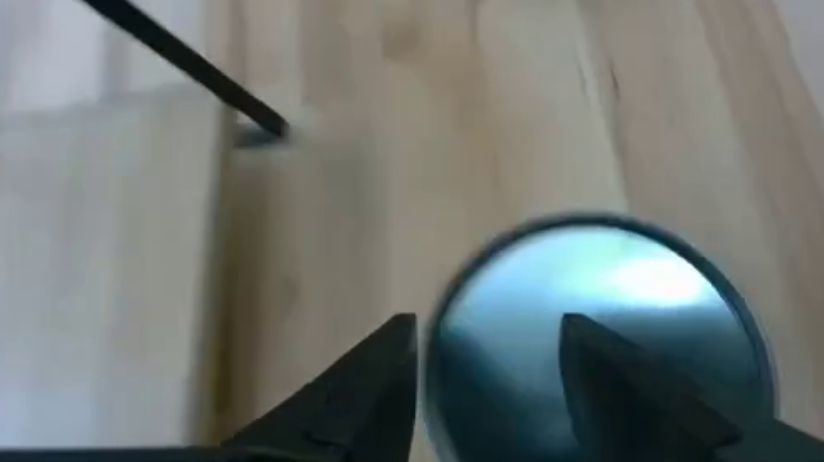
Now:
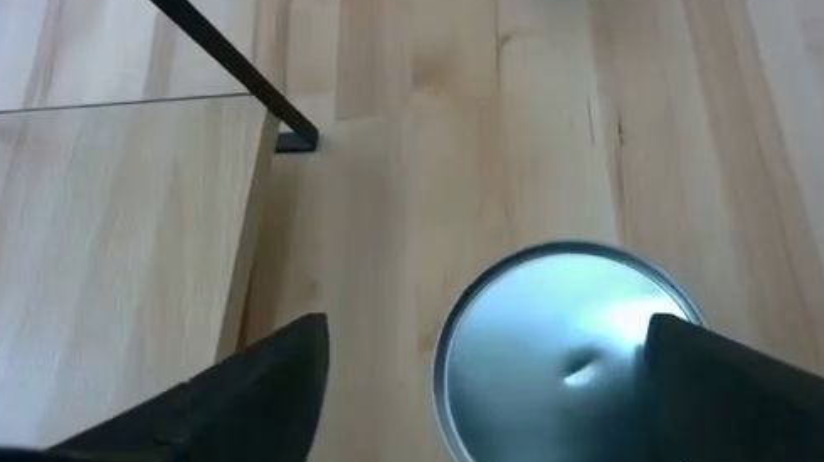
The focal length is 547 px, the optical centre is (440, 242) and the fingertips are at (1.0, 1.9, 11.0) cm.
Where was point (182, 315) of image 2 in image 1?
[152, 332]
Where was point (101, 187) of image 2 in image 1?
[59, 204]
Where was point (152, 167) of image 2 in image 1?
[109, 178]
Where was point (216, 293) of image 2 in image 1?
[181, 311]
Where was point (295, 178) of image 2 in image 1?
[262, 175]
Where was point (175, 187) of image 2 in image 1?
[134, 198]
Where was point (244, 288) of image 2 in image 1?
[220, 298]
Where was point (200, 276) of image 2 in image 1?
[168, 290]
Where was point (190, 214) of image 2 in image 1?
[152, 225]
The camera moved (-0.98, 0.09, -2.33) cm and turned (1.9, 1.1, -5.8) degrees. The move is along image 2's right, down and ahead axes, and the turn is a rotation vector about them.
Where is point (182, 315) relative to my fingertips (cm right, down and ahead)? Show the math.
In image 1: (152, 332)
Lens distortion: small
With the camera's turn undone = (152, 332) rotated by (-1.9, -1.1, 5.8) degrees = (128, 321)
Disparity in x = 128 − 182 = -54 px
Pixels from centre = 128 − 440 = -312 px
Depth = (focal length × move right − pixels from centre × move ahead) / disparity = (547 × (-0.98) − (-312) × (-2.33)) / (-54) = (-536.06 − 726.96) / (-54) = -1263.02 / (-54) = 23.4 cm
Right of the camera = (x − centre x) × depth / focal length = (182 − 440) × 23.4 / 547 = -11.0 cm
Down from the camera = (y − centre y) × depth / focal length = (315 − 242) × 23.4 / 547 = 3.1 cm
Offset = (right, down, depth) − fingertips = (-11.0, 3.1, 23.4) − (1.0, 1.9, 11.0) = (-12.0, 1.2, 12.4) cm
Between the fingers? no
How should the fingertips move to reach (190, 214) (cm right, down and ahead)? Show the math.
In image 1: (152, 225)
Lens distortion: small
With the camera's turn undone = (152, 225) rotated by (-1.9, -1.1, 5.8) degrees = (141, 213)
Disparity in x = 141 − 190 = -49 px
Pixels from centre = 141 − 440 = -299 px
Depth = (focal length × move right − pixels from centre × move ahead) / disparity = (547 × (-0.98) − (-299) × (-2.33)) / (-49) = (-536.06 − 696.67) / (-49) = -1232.73 / (-49) = 25.2 cm
Right of the camera = (x − centre x) × depth / focal length = (190 − 440) × 25.2 / 547 = -11.5 cm
Down from the camera = (y − centre y) × depth / focal length = (214 − 242) × 25.2 / 547 = -1.3 cm
Offset = (right, down, depth) − fingertips = (-11.5, -1.3, 25.2) − (1.0, 1.9, 11.0) = (-12.5, -3.2, 14.2) cm
Between the fingers? no
